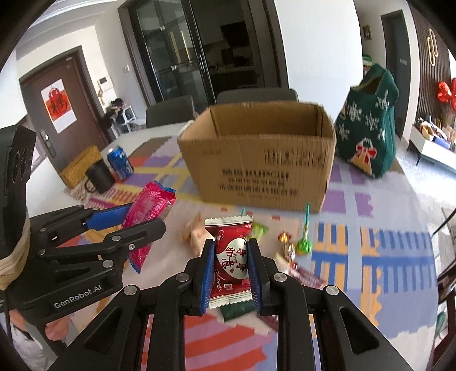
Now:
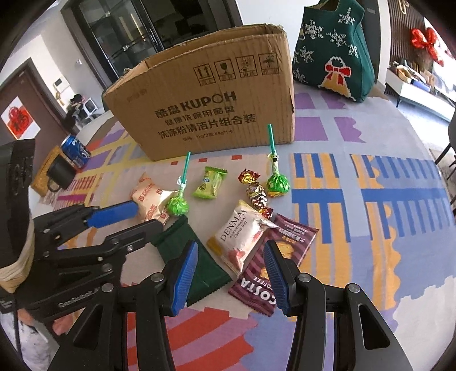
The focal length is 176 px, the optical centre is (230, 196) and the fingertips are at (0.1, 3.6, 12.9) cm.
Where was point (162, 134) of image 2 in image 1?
[221, 186]
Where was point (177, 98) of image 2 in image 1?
[245, 166]
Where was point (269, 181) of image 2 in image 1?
[299, 243]
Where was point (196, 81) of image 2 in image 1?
[264, 159]
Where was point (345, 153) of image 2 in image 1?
[357, 226]
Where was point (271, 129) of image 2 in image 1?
[308, 206]
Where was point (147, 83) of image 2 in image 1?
[224, 148]
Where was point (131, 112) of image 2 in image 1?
[201, 162]
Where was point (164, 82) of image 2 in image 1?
[238, 152]
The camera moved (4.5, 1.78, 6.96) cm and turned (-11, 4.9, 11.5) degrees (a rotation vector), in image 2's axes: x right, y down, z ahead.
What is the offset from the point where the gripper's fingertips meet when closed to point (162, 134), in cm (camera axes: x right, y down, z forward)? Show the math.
Match in image 1: (221, 186)
Lens distortion: too large to triangulate
Estimated depth ≈ 21.9 cm
Right of the camera ≈ -9.3 cm
Down from the camera ≈ -8.5 cm
From the fingertips = (right, down, depth) − fingertips = (-9.3, -8.5, 21.9) − (0.1, 3.6, 12.9) = (-9.4, -12.1, 9.0) cm
Between the fingers? no
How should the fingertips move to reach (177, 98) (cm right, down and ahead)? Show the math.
Match in image 1: (245, 166)
Lens distortion: too large to triangulate
Estimated depth ≈ 16.7 cm
Right of the camera ≈ -5.8 cm
Down from the camera ≈ -10.8 cm
From the fingertips = (right, down, depth) − fingertips = (-5.8, -10.8, 16.7) − (0.1, 3.6, 12.9) = (-5.9, -14.4, 3.8) cm
Between the fingers? no
